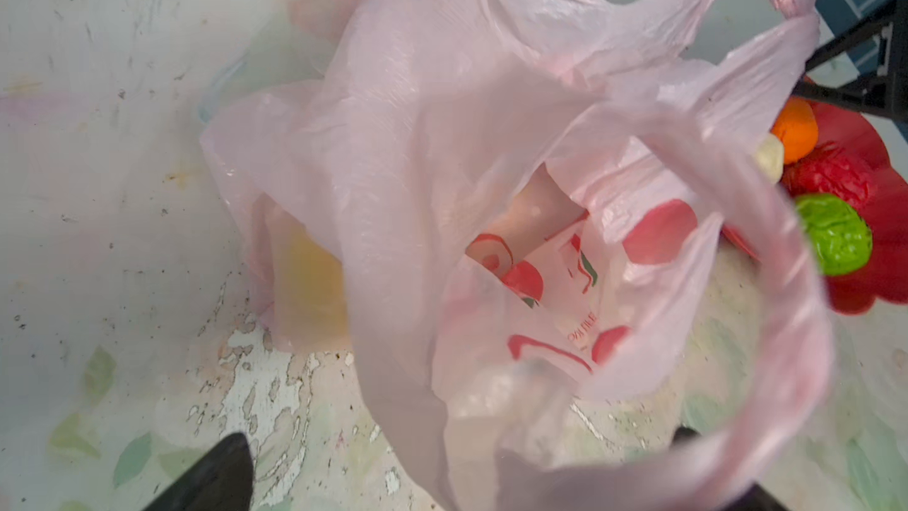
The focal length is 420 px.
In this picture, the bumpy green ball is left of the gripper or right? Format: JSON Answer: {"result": "right"}
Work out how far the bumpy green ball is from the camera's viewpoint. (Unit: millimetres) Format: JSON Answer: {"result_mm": 368}
